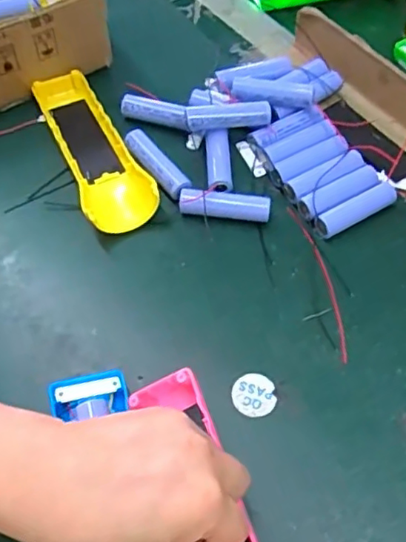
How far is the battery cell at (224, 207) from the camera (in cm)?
41.4
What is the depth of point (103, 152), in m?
0.418
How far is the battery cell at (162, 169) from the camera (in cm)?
42.9
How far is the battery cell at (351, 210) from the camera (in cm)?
41.9
